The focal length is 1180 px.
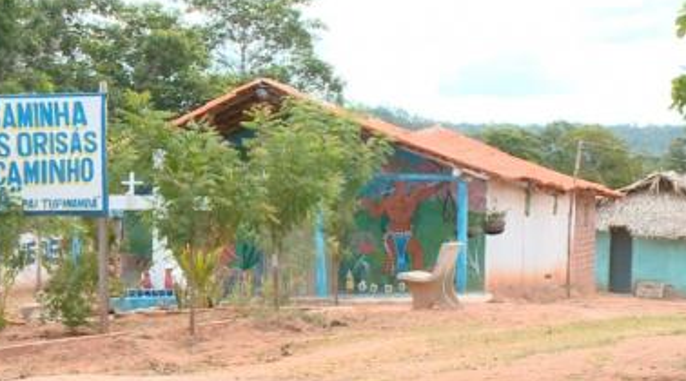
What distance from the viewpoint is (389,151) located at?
2034 centimetres

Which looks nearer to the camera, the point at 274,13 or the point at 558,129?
the point at 274,13

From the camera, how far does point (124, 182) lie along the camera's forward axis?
17467mm

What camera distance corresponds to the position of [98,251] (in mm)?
14428

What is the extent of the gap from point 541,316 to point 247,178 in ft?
17.0

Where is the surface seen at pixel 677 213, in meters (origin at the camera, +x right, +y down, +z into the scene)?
(9.03, 0.62, 32.26)

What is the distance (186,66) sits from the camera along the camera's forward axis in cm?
3044

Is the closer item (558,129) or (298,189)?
(298,189)

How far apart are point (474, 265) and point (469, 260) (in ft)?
0.77

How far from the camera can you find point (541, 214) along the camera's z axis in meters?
26.8

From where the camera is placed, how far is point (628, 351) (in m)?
11.1

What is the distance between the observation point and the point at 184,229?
1521 centimetres

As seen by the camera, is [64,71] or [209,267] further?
[64,71]

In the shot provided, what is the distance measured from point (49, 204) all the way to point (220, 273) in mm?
6762

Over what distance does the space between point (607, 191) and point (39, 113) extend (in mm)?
19196

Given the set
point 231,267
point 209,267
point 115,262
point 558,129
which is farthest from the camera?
point 558,129

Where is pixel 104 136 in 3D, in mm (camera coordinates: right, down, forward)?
(-2877, -647, 14112)

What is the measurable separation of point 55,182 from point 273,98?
846cm

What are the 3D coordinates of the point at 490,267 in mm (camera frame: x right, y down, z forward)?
(3011, 1575, 24153)

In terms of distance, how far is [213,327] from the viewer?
15.2 meters

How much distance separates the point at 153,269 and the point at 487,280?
6.76 metres

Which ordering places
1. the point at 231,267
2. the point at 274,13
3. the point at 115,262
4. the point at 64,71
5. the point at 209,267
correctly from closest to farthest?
the point at 209,267
the point at 115,262
the point at 231,267
the point at 64,71
the point at 274,13

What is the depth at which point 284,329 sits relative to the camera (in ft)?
51.4
